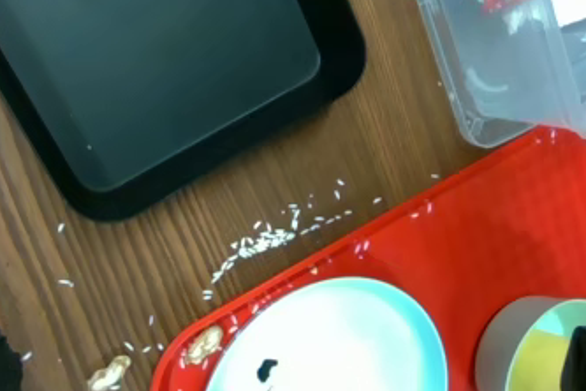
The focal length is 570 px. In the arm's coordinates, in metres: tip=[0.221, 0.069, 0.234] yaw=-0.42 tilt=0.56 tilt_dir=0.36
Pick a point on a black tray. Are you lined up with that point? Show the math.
Black tray: at (111, 177)
Where the gripper would land: (107, 182)
Gap right in the picture ≈ 0.002 m
Gap up in the picture ≈ 0.002 m
Picture right, in the arm's axes = (cos(yaw), sin(yaw)) = (cos(-0.42), sin(-0.42)) = (0.913, -0.408)
Picture up, in the arm's axes = (-sin(yaw), cos(yaw)) = (0.408, 0.913)
Move = gap right × picture right + gap up × picture up = 0.002 × (0.913, -0.408) + 0.002 × (0.408, 0.913) = (0.003, 0.001) m
New position = tip + move = (0.221, 0.069) + (0.003, 0.001) = (0.224, 0.070) m
Distance to move = √(0.003² + 0.001²) = 0.003 m
Lined up (within 0.02 m)? 0.003 < 0.02, so yes
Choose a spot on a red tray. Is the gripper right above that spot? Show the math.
Red tray: at (514, 231)
Where the gripper would land: (107, 182)
Gap right in the picture ≈ 0.307 m
Gap up in the picture ≈ -0.051 m
Picture right, in the arm's axes = (cos(yaw), sin(yaw)) = (cos(-0.42), sin(-0.42)) = (0.913, -0.408)
Picture up, in the arm's axes = (-sin(yaw), cos(yaw)) = (0.408, 0.913)
Move = gap right × picture right + gap up × picture up = 0.307 × (0.913, -0.408) + (-0.051) × (0.408, 0.913) = (0.259, -0.172) m
New position = tip + move = (0.221, 0.069) + (0.259, -0.172) = (0.480, -0.103) m
Distance to move = √(0.259² + (-0.172)²) = 0.311 m
Lined up (within 0.02 m)? 0.311 ≥ 0.02, so no
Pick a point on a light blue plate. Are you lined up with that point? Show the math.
Light blue plate: at (354, 388)
Where the gripper would land: (107, 182)
Gap right in the picture ≈ 0.160 m
Gap up in the picture ≈ -0.148 m
Picture right, in the arm's axes = (cos(yaw), sin(yaw)) = (cos(-0.42), sin(-0.42)) = (0.913, -0.408)
Picture up, in the arm's axes = (-sin(yaw), cos(yaw)) = (0.408, 0.913)
Move = gap right × picture right + gap up × picture up = 0.160 × (0.913, -0.408) + (-0.148) × (0.408, 0.913) = (0.086, -0.200) m
New position = tip + move = (0.221, 0.069) + (0.086, -0.200) = (0.307, -0.131) m
Distance to move = √(0.086² + (-0.200)²) = 0.218 m
Lined up (within 0.02 m)? 0.218 ≥ 0.02, so no
